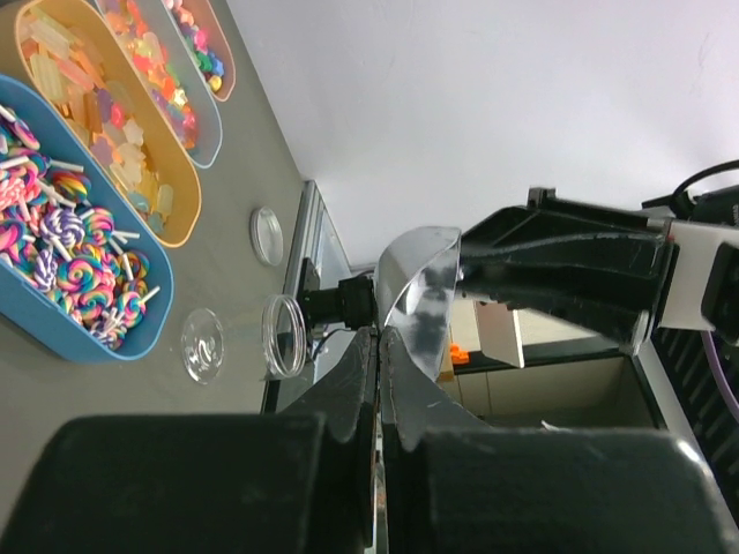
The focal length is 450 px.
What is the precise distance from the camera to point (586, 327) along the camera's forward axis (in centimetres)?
25.4

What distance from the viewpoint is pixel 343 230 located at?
1040 millimetres

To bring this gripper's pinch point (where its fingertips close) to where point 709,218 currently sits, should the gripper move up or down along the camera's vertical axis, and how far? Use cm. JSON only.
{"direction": "up", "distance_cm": 5.5}

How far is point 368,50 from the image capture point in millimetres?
753

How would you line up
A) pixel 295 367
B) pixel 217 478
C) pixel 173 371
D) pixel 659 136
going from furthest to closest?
pixel 659 136 > pixel 295 367 > pixel 173 371 > pixel 217 478

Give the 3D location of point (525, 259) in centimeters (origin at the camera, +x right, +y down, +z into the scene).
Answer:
(8.5, -1.1, 25.5)

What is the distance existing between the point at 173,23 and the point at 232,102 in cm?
20.0

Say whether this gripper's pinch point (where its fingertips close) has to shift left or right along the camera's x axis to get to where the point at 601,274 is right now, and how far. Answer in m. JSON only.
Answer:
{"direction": "right", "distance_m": 0.125}

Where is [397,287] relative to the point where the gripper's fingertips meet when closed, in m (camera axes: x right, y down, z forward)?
(0.007, -0.016, 0.009)

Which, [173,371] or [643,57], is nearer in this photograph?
[173,371]

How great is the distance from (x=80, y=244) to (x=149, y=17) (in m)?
0.23

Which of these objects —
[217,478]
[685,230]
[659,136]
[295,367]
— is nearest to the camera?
[217,478]

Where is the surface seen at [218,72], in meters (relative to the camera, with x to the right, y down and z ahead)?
(-0.178, -0.235, 0.511)

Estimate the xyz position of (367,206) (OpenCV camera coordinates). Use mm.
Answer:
(-16, -158, 992)

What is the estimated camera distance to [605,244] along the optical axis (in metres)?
0.25

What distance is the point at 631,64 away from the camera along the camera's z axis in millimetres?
749

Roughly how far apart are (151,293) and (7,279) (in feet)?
0.40

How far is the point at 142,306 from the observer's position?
1.139 ft

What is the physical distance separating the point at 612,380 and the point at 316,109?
3.73 meters

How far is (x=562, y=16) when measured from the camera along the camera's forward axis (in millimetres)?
704

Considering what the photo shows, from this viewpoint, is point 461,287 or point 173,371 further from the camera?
point 173,371

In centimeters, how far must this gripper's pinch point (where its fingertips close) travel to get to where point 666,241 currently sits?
17.7

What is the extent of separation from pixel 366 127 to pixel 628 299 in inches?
27.58

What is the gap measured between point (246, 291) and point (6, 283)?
1.143 ft

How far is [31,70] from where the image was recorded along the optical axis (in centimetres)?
28.3

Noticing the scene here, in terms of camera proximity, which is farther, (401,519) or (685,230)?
(685,230)

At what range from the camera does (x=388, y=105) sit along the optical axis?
825 mm
